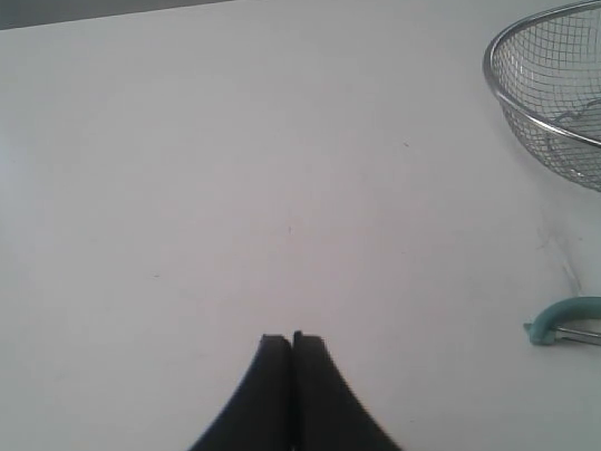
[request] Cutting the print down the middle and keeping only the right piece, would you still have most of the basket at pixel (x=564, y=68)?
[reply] yes
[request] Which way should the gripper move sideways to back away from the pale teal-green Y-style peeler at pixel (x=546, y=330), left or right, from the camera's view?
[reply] left
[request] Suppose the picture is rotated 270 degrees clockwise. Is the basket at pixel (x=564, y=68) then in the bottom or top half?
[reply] top
